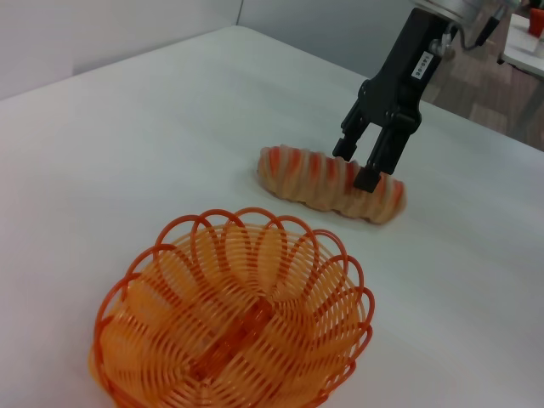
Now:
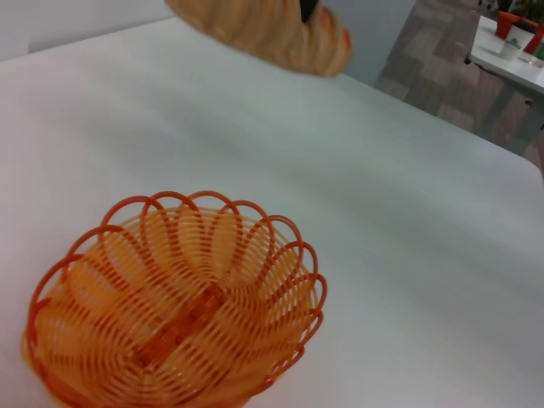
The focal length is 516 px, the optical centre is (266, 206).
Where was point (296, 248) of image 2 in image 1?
[340, 262]
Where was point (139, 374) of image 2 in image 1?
[197, 387]
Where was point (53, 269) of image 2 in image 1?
[115, 288]
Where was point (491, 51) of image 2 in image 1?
[525, 50]
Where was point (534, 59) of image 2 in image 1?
out of view
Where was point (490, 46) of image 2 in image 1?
[523, 45]
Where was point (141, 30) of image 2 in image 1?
[177, 47]
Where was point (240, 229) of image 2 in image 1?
[285, 243]
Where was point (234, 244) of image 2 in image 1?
[279, 258]
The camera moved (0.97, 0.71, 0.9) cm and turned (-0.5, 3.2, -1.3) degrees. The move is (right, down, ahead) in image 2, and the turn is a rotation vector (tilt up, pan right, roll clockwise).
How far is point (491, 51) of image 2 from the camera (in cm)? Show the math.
Same point in image 1: (525, 50)
Lens distortion: small
With the camera's turn undone = (525, 50) rotated by (0.5, -3.2, 1.3) degrees = (494, 55)
Shift in y = 55 - 51 = 4 px, too small to triangulate
Estimated depth ≈ 177.3 cm
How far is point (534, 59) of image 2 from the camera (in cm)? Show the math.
Same point in image 1: out of view, so can't triangulate
Estimated depth ≈ 184.5 cm
